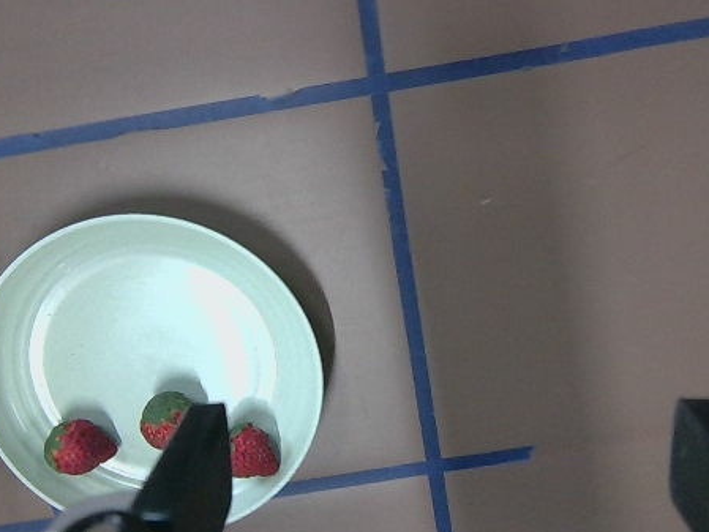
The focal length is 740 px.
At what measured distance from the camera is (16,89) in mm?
399

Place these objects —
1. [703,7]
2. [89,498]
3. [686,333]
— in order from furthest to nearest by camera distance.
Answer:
[89,498]
[686,333]
[703,7]

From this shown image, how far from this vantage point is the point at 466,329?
0.431 meters

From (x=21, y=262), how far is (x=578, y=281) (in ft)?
1.000

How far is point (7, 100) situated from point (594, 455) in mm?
395

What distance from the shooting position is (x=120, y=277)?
42.3cm

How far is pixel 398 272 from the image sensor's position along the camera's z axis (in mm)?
422

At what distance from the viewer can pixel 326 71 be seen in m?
0.389

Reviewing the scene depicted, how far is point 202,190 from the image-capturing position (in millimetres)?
411

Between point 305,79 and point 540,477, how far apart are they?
0.917ft

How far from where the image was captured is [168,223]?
1.292 feet

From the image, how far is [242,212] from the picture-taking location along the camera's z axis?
41.4 centimetres

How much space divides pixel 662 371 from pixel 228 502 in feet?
1.166

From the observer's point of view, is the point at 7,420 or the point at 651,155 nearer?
the point at 651,155

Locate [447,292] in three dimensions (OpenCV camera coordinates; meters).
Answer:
(0.054, 0.015, 0.424)

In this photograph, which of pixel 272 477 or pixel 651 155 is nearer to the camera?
pixel 651 155

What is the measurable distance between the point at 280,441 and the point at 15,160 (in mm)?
216

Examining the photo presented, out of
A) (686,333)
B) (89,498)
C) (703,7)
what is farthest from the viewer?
(89,498)

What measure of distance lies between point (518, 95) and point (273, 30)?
13.4cm

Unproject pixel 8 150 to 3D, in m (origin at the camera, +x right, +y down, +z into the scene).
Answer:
(-0.187, -0.063, 0.410)

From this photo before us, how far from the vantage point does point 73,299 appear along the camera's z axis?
1.405 feet

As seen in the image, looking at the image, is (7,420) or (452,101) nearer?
(452,101)

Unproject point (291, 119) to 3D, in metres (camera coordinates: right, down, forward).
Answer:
(-0.034, -0.079, 0.397)
